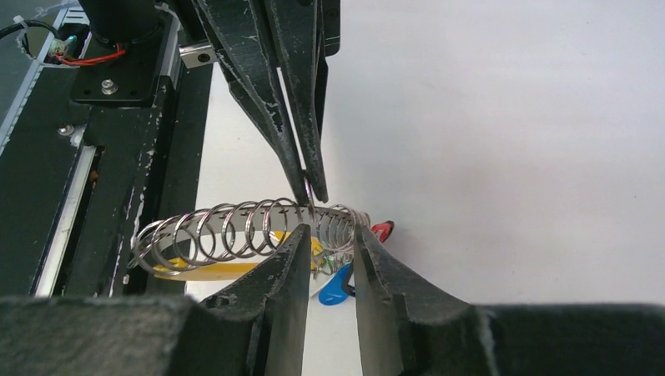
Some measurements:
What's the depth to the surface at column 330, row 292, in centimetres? 26.7 cm
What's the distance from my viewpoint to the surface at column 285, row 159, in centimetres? 14.4 cm
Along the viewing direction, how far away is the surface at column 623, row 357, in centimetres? 3.1 cm
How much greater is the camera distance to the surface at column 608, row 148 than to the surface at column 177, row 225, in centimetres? 22.3 cm
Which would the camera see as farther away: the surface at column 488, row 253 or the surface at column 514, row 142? the surface at column 514, row 142
